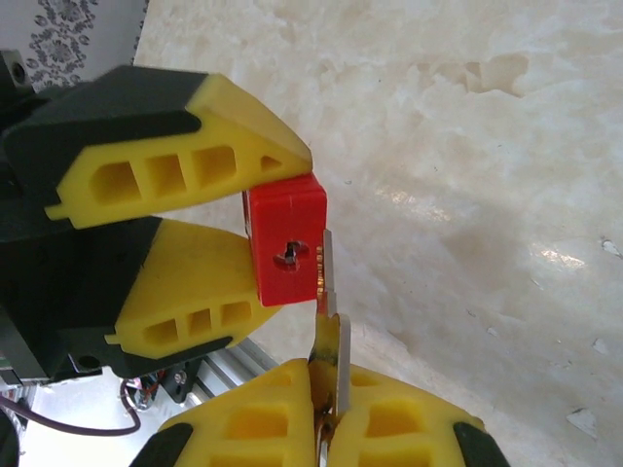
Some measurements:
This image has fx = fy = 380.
The picture puts the surface at (408, 380) at a depth of twenty-seven centimetres.
In this image, the depth of the surface at (558, 217) is roughly twenty-two centimetres.
Taking depth into account, the surface at (456, 441) and the surface at (420, 178) are twenty-four centimetres apart.
Along the camera's viewing axis, the surface at (214, 215) is forty-two centimetres out.
Comparing the surface at (416, 71) and the surface at (29, 170), the smaller distance from the camera belongs to the surface at (29, 170).
For the surface at (456, 441) versus the surface at (420, 178), closer to the camera is the surface at (456, 441).
A straight line from the surface at (558, 217) to the surface at (408, 380) would be fifteen centimetres long.
